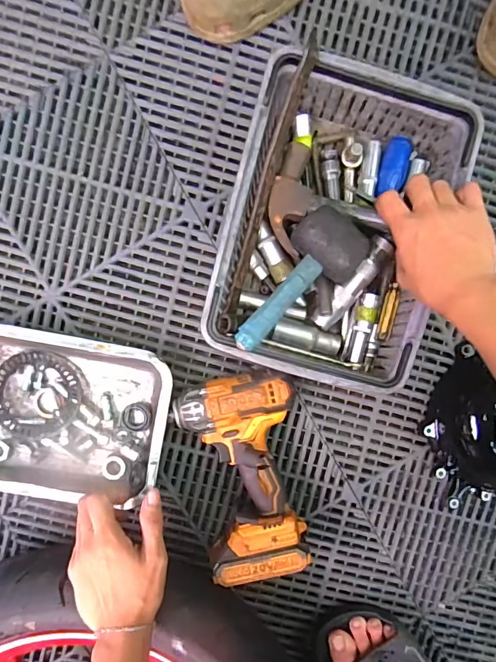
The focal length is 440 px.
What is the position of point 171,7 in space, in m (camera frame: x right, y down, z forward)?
(-0.089, -0.362, 0.570)

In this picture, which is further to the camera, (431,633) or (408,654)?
(431,633)

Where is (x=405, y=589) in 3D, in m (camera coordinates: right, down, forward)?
(0.210, 0.345, 0.533)

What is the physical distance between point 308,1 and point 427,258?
0.36m

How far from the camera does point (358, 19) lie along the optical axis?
0.58m

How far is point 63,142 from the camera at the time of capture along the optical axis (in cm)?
55.2

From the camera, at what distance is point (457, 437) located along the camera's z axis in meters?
0.52

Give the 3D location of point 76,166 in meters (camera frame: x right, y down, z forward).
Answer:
(-0.203, -0.187, 0.552)

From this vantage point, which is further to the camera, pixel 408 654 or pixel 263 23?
pixel 263 23

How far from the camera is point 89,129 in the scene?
0.56 meters

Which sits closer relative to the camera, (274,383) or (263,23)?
(274,383)

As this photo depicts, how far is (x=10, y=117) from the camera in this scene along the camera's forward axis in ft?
1.80

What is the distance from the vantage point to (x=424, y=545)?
53.9 centimetres

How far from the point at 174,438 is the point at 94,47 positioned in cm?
46.5

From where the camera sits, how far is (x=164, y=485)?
20.77 inches

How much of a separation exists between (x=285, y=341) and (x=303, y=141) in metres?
0.22

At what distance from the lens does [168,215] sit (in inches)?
21.70

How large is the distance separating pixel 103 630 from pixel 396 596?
0.38m

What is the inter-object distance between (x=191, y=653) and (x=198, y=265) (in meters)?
0.44

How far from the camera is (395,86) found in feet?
1.62

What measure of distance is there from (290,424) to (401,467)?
15.7 centimetres
